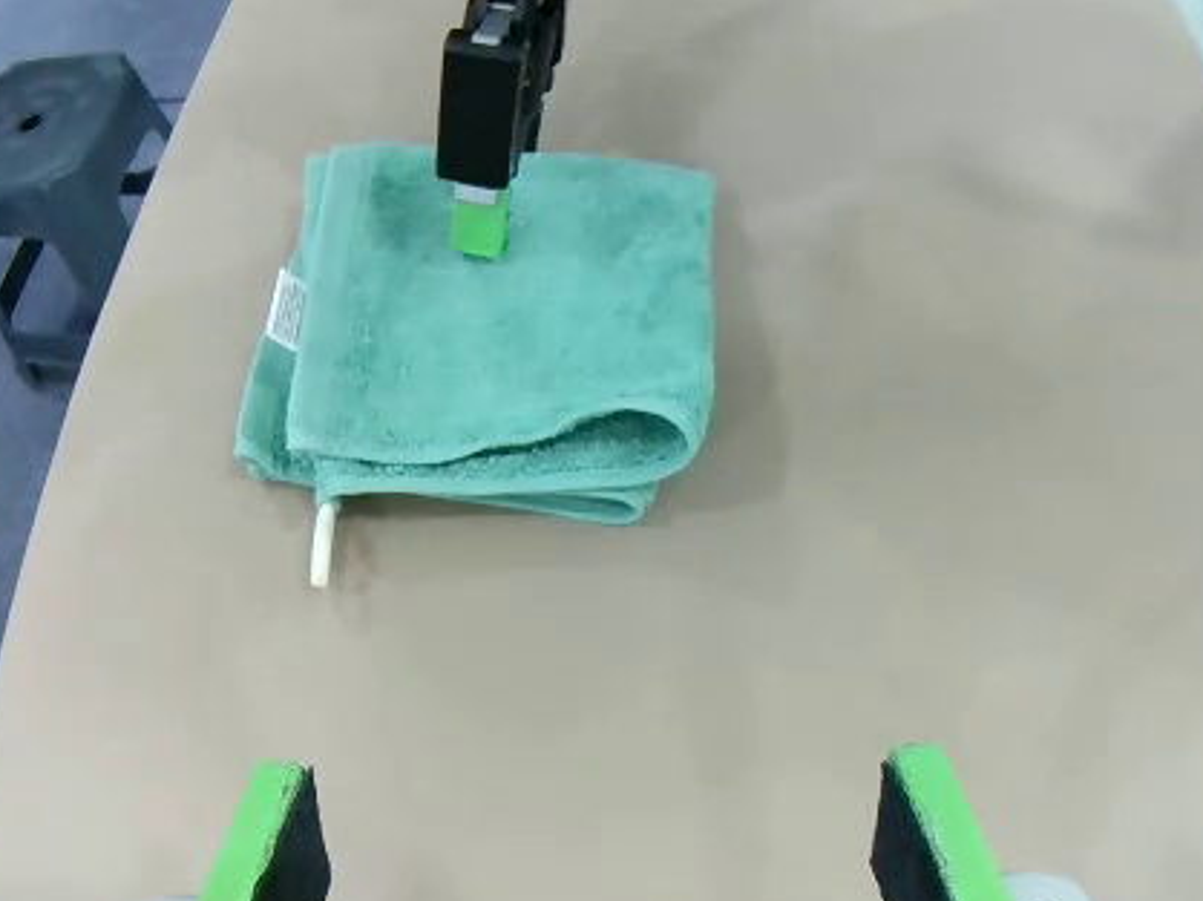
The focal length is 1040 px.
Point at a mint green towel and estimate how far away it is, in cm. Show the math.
Position in the image: (539, 378)
Opposite edges: (301, 315), (711, 348)
Size in the image = √((711 − 301)² + (348 − 315)²) = 411 px
Physical size ≈ 16.5 cm
Depth = focal length × physical size / size in the image = 1040 × 16.5 / 411 = 41.8 cm
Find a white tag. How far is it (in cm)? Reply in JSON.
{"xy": [292, 295], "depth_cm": 44.2}
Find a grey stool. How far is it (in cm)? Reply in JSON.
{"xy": [35, 162], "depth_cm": 115.9}
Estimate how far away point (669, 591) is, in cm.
38.1
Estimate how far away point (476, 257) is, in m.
0.429
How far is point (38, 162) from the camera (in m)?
1.159
